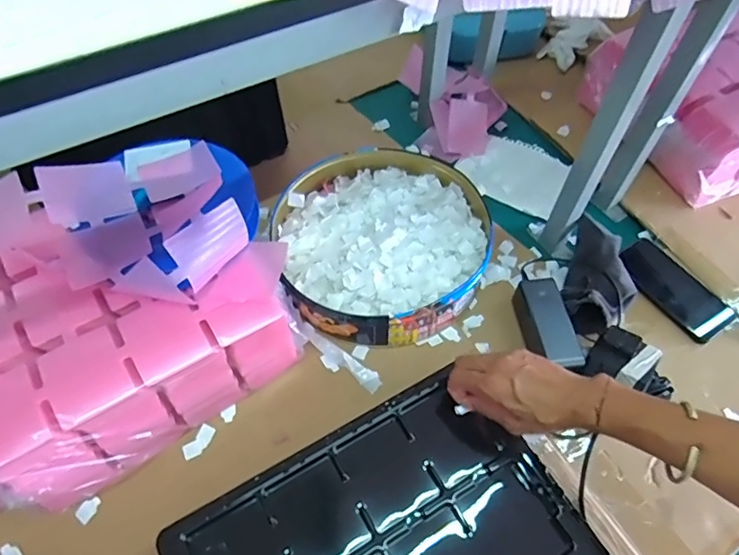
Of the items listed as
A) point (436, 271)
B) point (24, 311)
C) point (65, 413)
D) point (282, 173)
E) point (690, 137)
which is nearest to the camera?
point (65, 413)

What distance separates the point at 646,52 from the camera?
51.2 centimetres

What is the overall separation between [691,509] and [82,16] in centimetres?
73.4

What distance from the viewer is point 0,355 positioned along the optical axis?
0.528 m

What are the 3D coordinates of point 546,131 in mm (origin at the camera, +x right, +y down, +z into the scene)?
(322, -266, 931)

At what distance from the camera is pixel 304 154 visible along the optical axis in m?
0.924

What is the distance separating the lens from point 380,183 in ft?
2.577

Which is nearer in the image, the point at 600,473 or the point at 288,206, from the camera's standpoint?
the point at 600,473

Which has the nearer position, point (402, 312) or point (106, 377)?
point (106, 377)

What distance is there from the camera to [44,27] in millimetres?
285

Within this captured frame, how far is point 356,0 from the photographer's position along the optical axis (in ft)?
1.000

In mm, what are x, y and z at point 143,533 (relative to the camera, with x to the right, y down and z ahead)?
(-245, 277, 557)

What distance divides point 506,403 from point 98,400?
40.0 centimetres

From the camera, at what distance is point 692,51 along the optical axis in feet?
1.978

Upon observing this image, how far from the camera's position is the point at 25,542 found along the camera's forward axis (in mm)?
552

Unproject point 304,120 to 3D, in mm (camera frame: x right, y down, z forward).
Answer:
(-115, -279, 913)

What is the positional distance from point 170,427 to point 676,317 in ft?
2.212

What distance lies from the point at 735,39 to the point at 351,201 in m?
0.676

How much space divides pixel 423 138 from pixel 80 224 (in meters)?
0.569

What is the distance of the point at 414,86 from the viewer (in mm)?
920

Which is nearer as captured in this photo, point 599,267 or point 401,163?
point 599,267

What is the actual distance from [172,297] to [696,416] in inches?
20.12

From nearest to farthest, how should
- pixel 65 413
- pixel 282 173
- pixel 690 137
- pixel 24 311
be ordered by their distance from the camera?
pixel 65 413, pixel 24 311, pixel 690 137, pixel 282 173
